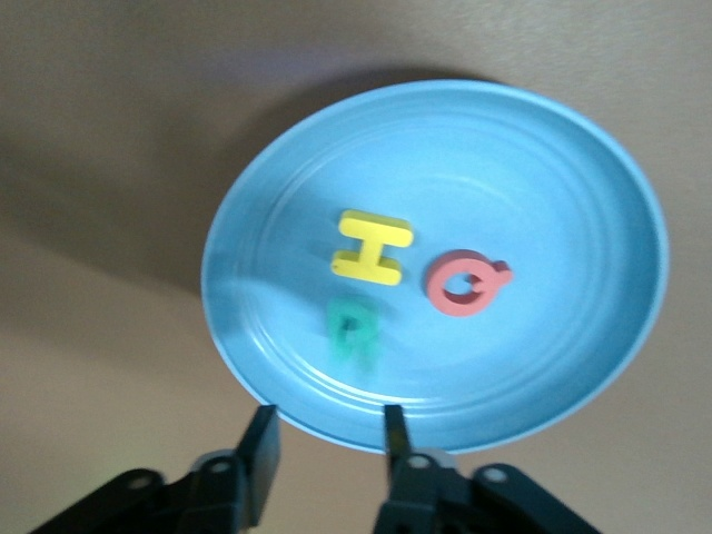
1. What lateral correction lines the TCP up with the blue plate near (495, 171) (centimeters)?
6.6 right
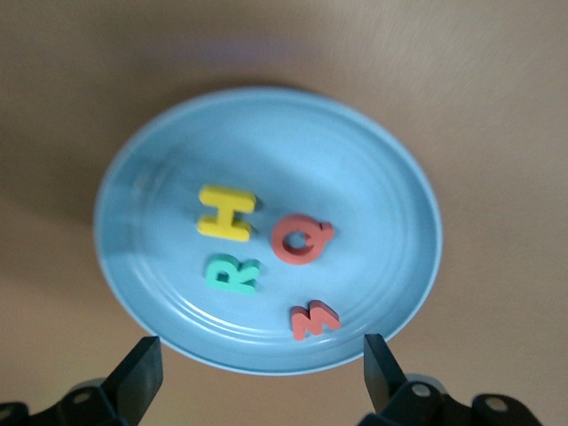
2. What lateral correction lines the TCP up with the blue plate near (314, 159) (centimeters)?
2.7 right
